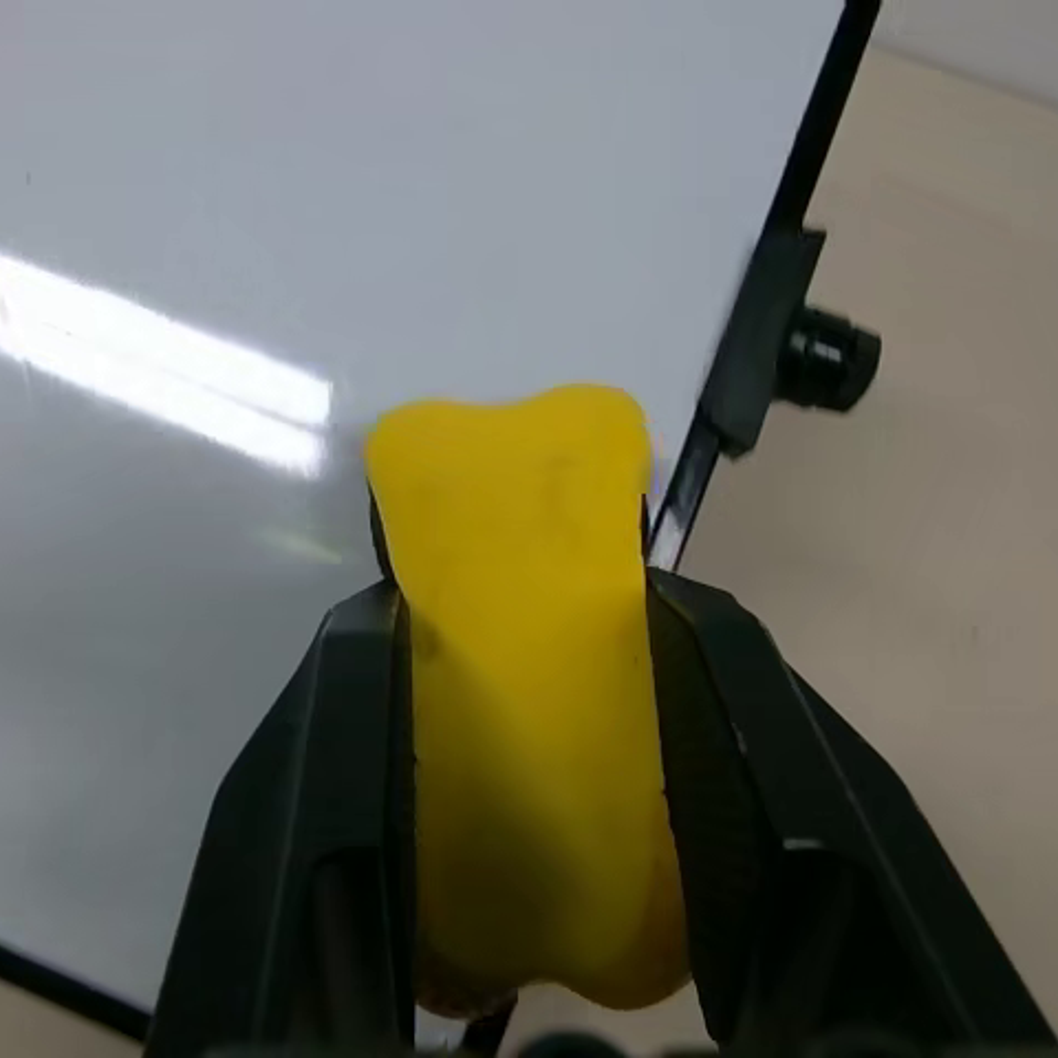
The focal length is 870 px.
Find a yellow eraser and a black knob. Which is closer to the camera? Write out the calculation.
Yellow eraser: at (530, 662), depth ≈ 9.1 cm
Black knob: at (829, 349), depth ≈ 12.1 cm
Depths: 9.1 < 12.1
Closer: yellow eraser
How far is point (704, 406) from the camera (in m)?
0.122
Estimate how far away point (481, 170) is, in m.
0.128
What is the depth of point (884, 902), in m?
0.061
